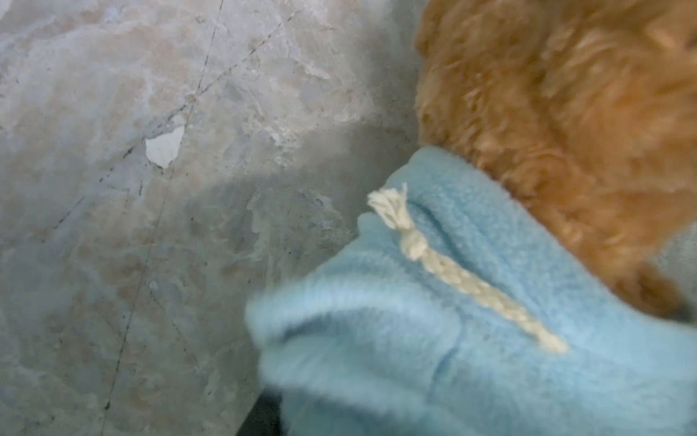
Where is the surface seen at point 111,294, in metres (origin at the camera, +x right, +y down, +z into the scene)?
(-0.100, 0.030, 0.124)

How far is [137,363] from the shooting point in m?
0.123

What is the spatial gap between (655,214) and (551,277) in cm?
3.0

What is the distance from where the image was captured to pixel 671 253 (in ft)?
0.664

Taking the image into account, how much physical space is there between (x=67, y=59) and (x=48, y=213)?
69mm

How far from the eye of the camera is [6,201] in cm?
12.1

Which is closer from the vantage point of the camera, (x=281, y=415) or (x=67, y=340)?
(x=281, y=415)

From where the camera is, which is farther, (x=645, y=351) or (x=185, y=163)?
(x=185, y=163)

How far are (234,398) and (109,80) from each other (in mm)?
148

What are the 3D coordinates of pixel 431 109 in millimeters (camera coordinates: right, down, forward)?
(28, -34, 104)

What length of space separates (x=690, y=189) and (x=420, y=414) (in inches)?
2.91

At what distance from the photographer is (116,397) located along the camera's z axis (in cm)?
11.9

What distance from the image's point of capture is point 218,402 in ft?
0.419

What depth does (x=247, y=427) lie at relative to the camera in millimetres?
69

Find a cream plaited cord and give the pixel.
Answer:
(463, 277)

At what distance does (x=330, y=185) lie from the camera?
0.155 metres

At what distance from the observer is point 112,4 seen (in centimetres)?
14.4

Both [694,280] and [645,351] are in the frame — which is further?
[694,280]
